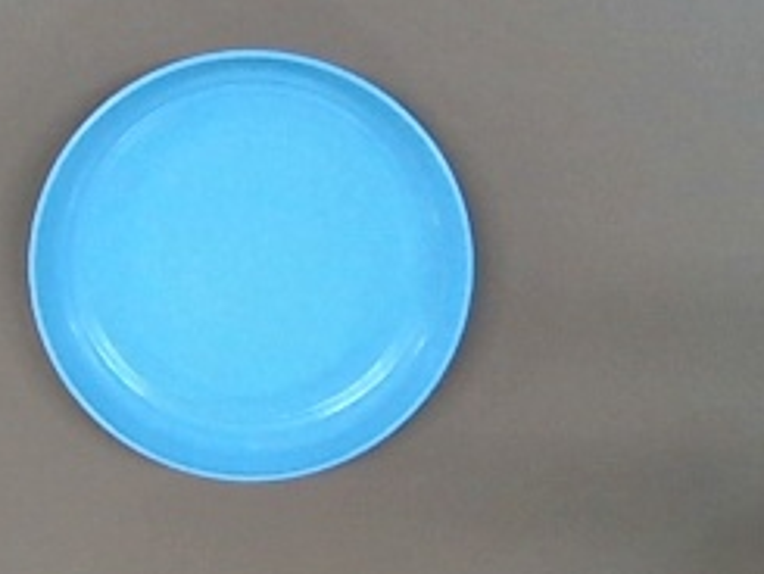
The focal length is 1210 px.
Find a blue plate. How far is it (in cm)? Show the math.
Pixel: (251, 232)
Edge pixels: (29, 265), (472, 265)
Span in the image = 472 − 29 = 443 px
Physical span ≈ 20.3 cm
Depth = focal length × physical span ÷ span in the image = 1210 × 20.3 ÷ 443 = 55.4 cm
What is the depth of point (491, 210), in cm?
55.9
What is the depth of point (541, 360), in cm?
57.7
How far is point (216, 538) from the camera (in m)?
0.604
